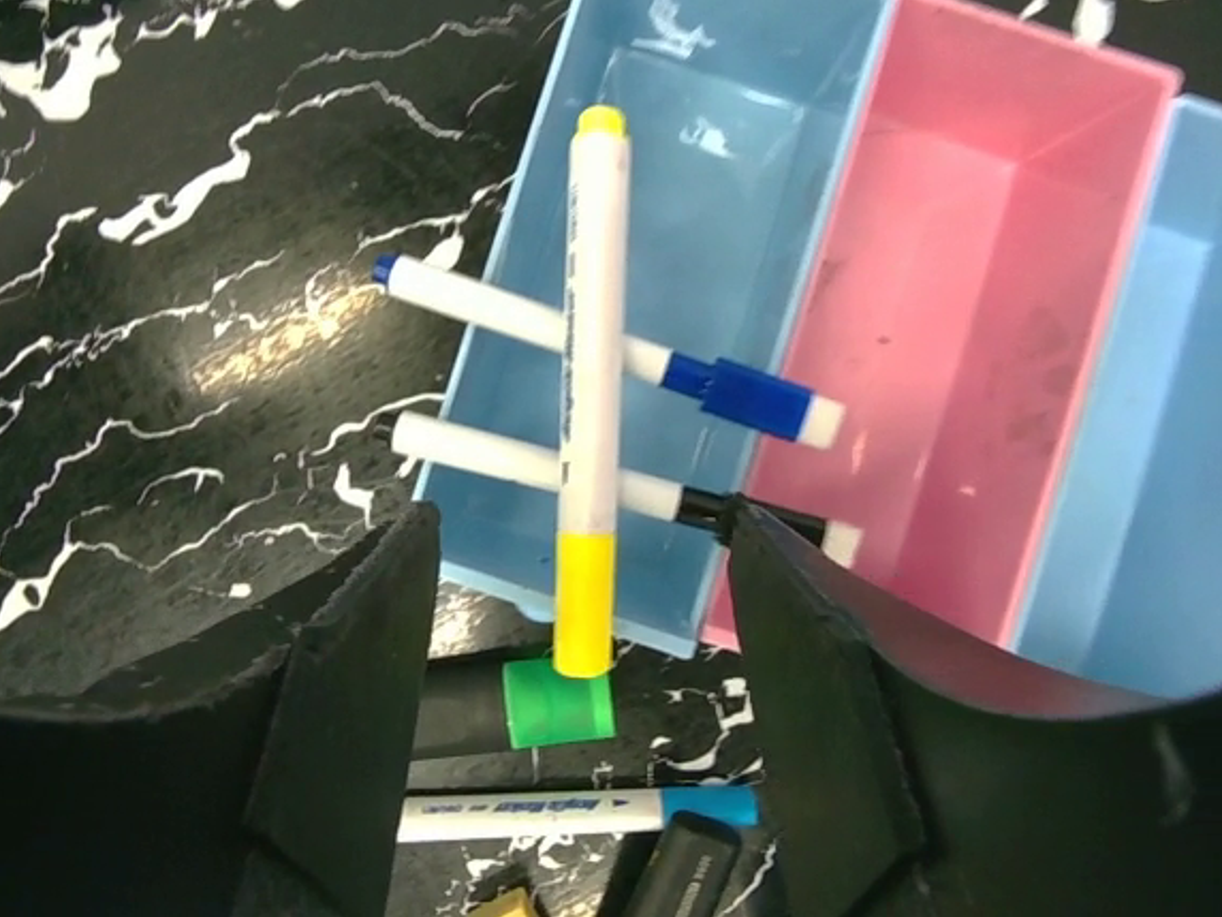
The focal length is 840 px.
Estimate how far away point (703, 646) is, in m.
0.274
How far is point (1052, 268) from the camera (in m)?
0.234
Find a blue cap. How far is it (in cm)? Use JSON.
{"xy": [733, 802], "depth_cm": 26.8}
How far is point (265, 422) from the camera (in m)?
0.268
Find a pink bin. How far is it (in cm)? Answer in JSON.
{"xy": [985, 219], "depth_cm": 27.3}
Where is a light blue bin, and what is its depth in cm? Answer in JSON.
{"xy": [733, 48], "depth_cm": 25.1}
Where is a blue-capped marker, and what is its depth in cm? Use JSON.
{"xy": [738, 394], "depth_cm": 18.7}
